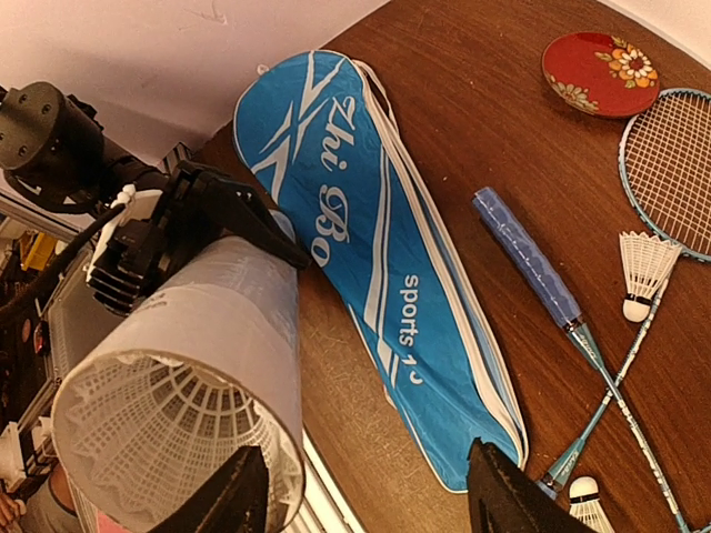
Ignoring sideways offset, the white shuttlecock at (650, 258) is ahead of the fingertips along the gripper's axis by 17.9 cm.
From the hand's current position, the white shuttlecock at (650, 258) is to the right.
